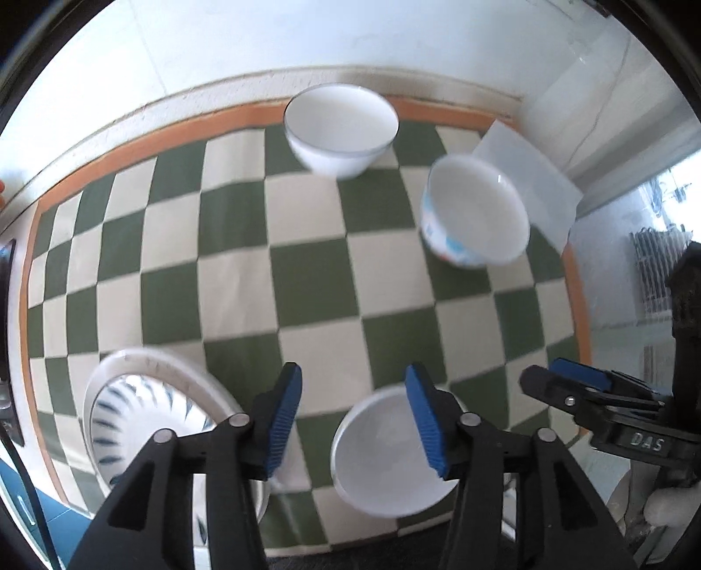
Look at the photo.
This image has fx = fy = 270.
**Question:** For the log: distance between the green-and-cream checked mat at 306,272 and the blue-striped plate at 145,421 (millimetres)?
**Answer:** 217

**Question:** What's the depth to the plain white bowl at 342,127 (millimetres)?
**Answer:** 254

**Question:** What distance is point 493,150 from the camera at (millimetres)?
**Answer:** 302

